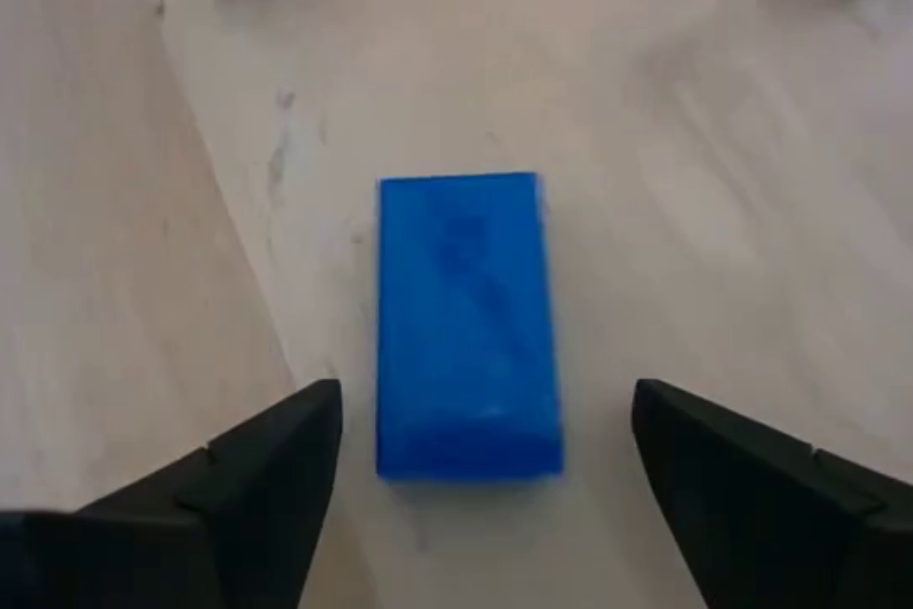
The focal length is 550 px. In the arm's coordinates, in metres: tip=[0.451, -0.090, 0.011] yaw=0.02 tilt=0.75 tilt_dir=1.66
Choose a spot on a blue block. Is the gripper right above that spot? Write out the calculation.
Blue block: at (465, 322)
Where the gripper would land: (488, 400)
Gap right in the image: about -0.004 m
Gap up in the image: about 0.014 m
Image right, in the arm's axes = (cos(yaw), sin(yaw)) = (cos(0.02), sin(0.02)) = (1.000, 0.020)
Image up, in the arm's axes = (-sin(yaw), cos(yaw)) = (-0.020, 1.000)
Move = gap right * image right + gap up * image up = -0.004 * (1.000, 0.020) + 0.014 * (-0.020, 1.000) = (-0.004, 0.014) m
Goal = tip + move = (0.451, -0.090) + (-0.004, 0.014) = (0.447, -0.076) m
Distance to move = sqrt((-0.004)^2 + 0.014^2) = 0.015 m
Lined up (within 0.02 m)? 0.015 < 0.02, so yes
